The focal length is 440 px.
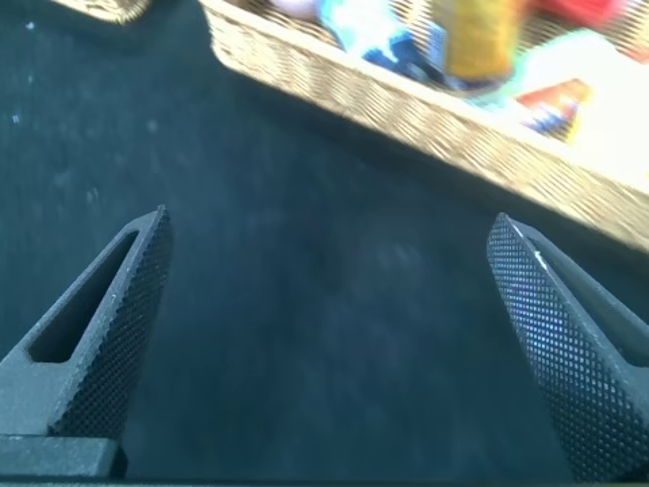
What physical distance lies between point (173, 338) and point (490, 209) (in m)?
0.248

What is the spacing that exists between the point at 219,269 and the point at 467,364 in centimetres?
18.5

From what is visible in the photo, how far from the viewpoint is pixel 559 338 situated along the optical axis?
97 mm

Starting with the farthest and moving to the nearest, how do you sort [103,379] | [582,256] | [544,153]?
[582,256] → [544,153] → [103,379]

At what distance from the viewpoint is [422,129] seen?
12.53 inches

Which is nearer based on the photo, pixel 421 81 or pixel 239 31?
pixel 239 31

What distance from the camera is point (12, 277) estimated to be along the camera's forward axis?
0.316 m

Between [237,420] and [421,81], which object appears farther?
[421,81]

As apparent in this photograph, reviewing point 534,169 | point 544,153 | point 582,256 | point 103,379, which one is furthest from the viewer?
point 582,256

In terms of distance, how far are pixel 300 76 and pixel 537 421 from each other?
0.290 meters

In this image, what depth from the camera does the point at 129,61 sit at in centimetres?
36.4

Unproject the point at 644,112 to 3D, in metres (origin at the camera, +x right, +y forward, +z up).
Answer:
(0.219, 0.314, 0.090)

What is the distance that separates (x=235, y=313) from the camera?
1.020 ft

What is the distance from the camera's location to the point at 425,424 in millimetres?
293

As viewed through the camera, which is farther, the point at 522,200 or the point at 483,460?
the point at 522,200

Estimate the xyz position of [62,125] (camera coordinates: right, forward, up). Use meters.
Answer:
(-0.216, 0.348, 0.098)

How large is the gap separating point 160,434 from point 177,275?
11.0 cm

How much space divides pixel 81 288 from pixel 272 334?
223 mm

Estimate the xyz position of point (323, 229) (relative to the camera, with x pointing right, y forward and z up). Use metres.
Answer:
(-0.001, 0.327, 0.010)

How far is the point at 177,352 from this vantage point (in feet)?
0.996

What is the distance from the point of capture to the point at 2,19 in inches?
14.74

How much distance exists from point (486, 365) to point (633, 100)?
211 millimetres

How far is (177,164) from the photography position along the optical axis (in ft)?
1.115
